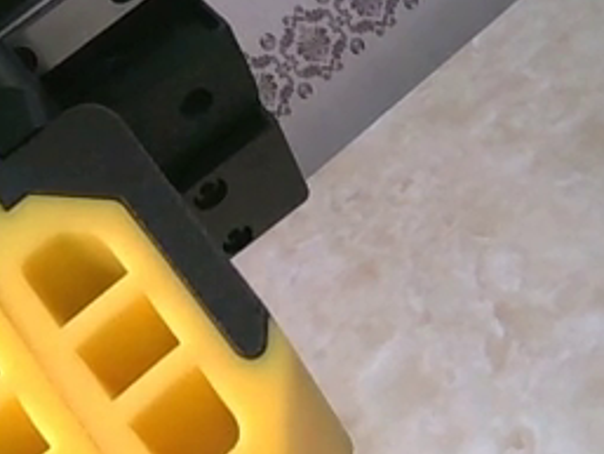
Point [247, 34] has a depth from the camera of 78.5 centimeters.
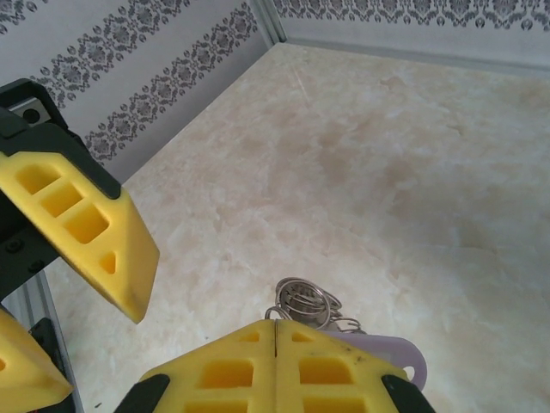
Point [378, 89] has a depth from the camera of 55.4 centimeters.
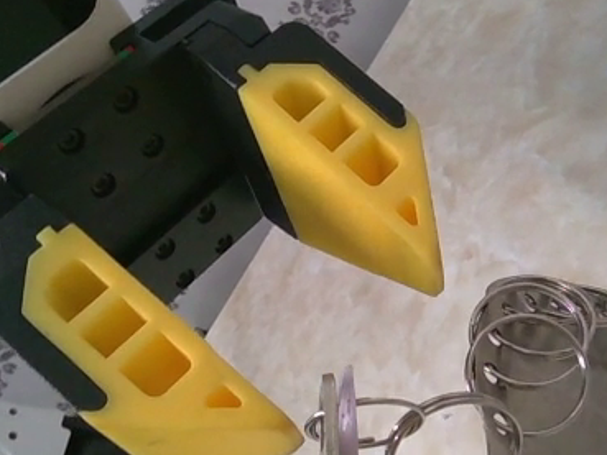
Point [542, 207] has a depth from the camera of 37.9 centimeters.
